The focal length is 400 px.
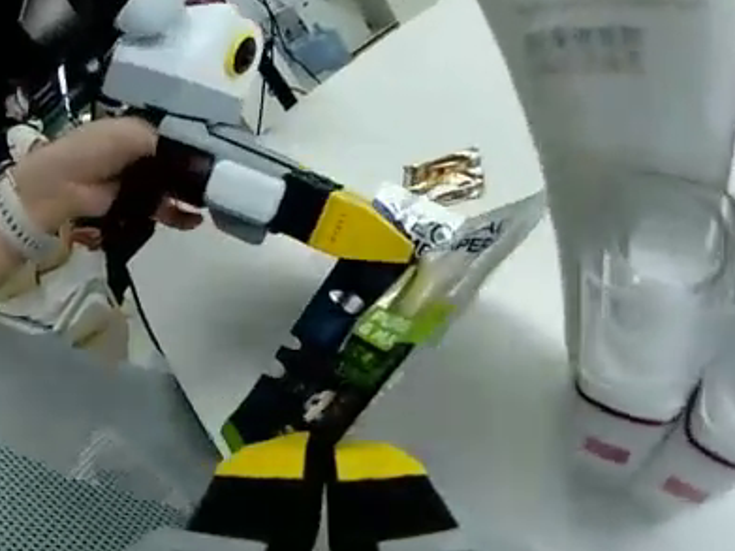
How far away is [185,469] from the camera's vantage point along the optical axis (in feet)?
0.699

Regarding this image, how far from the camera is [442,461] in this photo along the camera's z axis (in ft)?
0.509

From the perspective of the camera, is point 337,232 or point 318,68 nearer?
point 337,232

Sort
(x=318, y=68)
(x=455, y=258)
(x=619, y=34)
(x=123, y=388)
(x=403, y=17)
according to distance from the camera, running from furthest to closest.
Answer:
(x=318, y=68) → (x=403, y=17) → (x=123, y=388) → (x=455, y=258) → (x=619, y=34)

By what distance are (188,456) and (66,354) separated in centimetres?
12.3

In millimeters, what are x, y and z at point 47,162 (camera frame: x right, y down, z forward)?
(-167, -59, 152)

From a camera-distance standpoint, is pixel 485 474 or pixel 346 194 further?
pixel 346 194

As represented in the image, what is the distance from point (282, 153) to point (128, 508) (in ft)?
1.356

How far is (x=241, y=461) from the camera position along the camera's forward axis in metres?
0.091

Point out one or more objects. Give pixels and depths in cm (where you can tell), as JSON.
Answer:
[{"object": "sachet", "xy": [435, 269], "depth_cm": 17.5}, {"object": "mesh chair", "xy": [12, 525]}, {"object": "white tube", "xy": [609, 34], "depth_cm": 4.8}]

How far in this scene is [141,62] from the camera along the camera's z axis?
146 millimetres

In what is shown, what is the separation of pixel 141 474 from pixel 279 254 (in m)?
0.204

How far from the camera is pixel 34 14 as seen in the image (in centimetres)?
91.0

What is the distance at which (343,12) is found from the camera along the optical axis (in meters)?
2.966

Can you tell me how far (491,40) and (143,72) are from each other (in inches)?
17.67

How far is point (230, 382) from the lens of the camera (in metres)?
0.243

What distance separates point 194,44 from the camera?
15.1 cm

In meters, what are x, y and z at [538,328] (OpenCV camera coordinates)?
(0.081, 0.025, 0.174)
